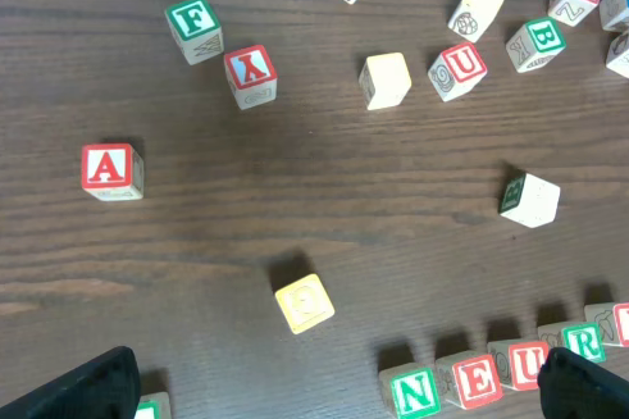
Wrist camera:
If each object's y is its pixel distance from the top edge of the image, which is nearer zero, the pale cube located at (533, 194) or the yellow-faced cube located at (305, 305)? the pale cube
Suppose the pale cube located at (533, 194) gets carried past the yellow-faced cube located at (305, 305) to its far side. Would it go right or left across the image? left
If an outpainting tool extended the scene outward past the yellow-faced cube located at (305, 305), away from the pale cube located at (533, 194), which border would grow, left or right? left
